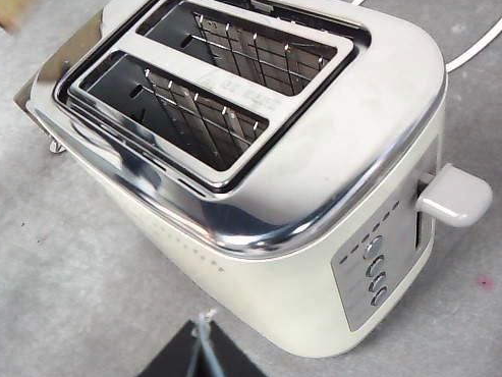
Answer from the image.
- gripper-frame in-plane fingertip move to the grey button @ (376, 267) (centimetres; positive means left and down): [-9.2, 3.3]
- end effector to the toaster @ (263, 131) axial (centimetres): 12.2
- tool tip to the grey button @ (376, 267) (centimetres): 15.1
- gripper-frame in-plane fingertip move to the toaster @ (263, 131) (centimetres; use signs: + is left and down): [-2.8, -3.9]
